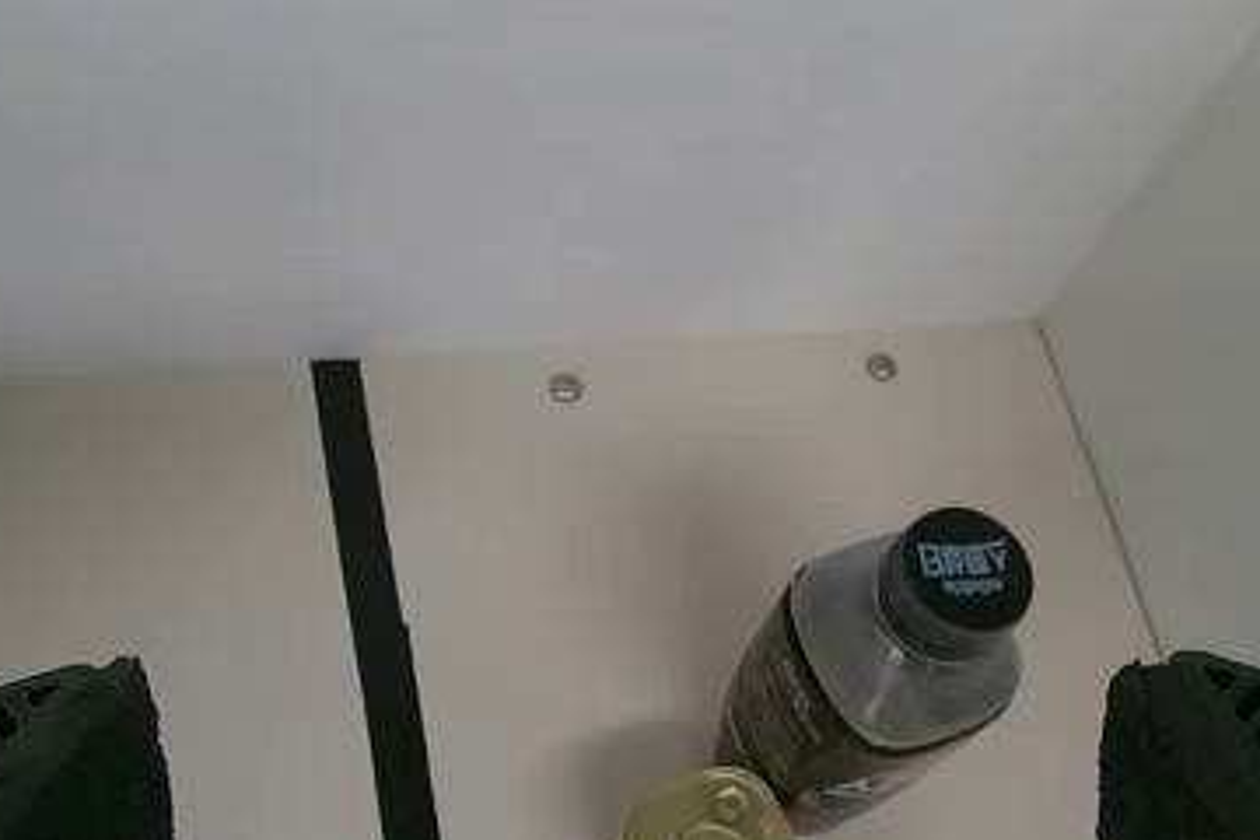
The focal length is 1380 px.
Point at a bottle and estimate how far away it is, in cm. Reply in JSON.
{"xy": [883, 659], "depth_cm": 38.7}
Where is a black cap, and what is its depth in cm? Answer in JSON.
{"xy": [953, 575], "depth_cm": 36.9}
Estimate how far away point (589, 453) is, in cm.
54.9
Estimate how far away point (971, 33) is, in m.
0.458
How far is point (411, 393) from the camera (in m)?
0.540
